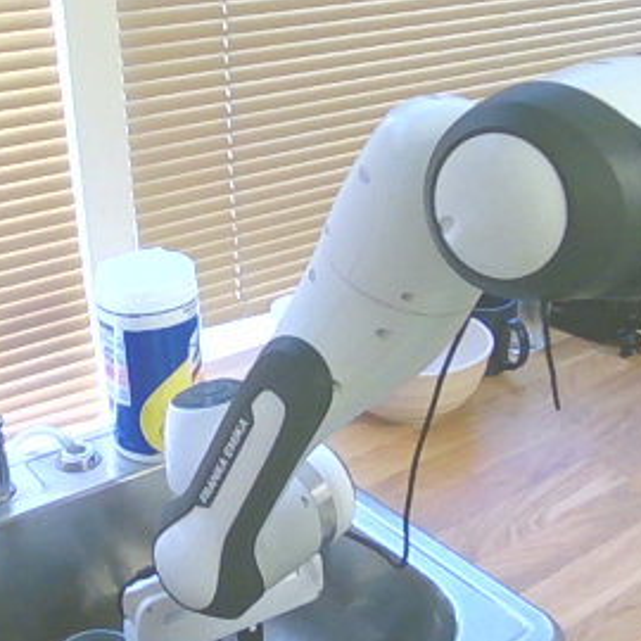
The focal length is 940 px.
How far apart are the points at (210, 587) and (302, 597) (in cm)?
25.9
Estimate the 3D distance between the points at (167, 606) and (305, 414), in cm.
32.5
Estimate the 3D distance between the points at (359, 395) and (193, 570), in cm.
19.0
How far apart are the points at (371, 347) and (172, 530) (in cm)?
21.8
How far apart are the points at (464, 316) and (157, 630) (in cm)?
42.8
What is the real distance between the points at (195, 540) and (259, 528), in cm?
5.3
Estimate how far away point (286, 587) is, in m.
0.90
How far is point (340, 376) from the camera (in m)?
0.60
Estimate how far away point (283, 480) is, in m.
0.63
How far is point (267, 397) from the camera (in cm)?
62.0
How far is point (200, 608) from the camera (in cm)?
69.8
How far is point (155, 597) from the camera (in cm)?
83.5
